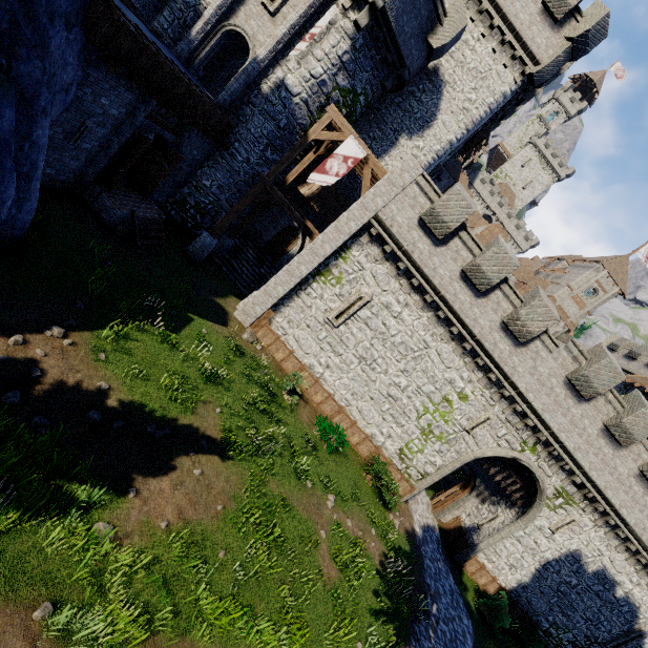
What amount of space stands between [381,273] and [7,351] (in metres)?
13.3

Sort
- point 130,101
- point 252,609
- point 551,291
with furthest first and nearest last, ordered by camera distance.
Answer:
point 551,291, point 130,101, point 252,609

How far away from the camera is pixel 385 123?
1985 centimetres

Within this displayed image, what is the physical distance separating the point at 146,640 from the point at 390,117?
23.5 metres

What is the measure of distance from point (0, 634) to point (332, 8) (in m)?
21.8

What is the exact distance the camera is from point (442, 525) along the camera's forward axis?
2119cm

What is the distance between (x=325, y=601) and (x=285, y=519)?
2.35 m

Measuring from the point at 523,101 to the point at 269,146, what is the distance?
1905 centimetres

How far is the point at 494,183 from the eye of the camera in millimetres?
74100

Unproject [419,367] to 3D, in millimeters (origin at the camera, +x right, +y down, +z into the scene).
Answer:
(4755, 2146, 16816)

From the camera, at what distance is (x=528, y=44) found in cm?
1798

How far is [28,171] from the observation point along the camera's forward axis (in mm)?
8220

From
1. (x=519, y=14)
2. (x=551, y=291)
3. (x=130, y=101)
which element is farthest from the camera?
(x=551, y=291)

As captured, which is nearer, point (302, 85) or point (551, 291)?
point (302, 85)

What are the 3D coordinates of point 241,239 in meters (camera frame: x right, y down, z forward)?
(-5.26, -5.32, 21.20)

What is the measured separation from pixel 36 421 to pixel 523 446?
64.1 ft

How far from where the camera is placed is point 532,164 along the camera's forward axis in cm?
7254

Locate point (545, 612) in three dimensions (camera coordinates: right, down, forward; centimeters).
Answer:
(1267, 1653, 1946)

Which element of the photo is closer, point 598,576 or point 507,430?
point 507,430

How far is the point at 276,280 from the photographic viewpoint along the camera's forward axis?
1600cm

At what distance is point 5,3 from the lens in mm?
6105

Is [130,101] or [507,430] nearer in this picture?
[130,101]

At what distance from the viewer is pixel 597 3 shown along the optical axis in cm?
1741
